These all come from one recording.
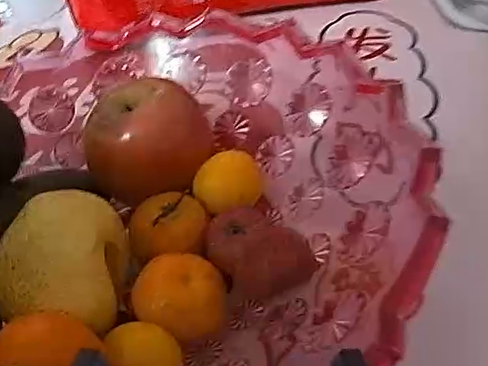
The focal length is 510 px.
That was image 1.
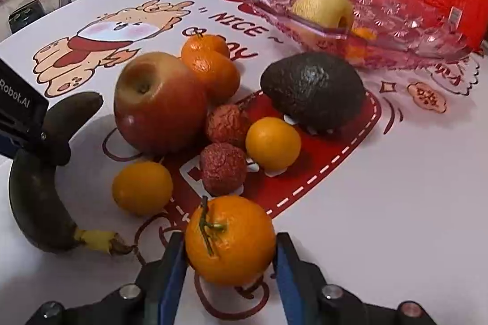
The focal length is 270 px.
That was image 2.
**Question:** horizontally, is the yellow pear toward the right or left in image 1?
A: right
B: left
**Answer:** B

